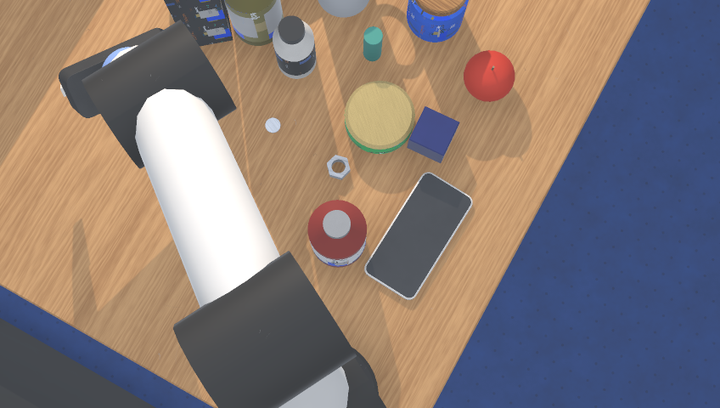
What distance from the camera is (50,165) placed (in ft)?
4.167

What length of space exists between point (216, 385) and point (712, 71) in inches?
59.06

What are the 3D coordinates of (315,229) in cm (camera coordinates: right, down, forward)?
(-4.9, 2.8, 114.9)

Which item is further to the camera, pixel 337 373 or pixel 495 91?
pixel 495 91

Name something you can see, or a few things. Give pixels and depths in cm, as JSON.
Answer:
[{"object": "bottle", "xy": [295, 48], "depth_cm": 119.3}, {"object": "can", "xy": [379, 116], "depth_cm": 124.7}]

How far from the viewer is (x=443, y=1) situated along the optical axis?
119.7cm

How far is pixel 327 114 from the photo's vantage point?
1.283 m

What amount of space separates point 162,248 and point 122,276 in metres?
0.058

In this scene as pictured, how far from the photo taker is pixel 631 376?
1.904m

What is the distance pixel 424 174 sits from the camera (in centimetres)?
126.3

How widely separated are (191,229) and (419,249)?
436mm

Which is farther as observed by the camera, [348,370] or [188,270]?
[348,370]

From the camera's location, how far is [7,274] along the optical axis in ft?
4.095

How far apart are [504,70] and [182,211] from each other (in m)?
0.508

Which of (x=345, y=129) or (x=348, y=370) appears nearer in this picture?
(x=348, y=370)

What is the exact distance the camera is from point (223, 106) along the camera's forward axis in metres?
0.987

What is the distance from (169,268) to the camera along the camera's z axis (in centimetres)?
125.1

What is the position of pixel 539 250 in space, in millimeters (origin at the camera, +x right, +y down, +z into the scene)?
(335, 86, 1940)
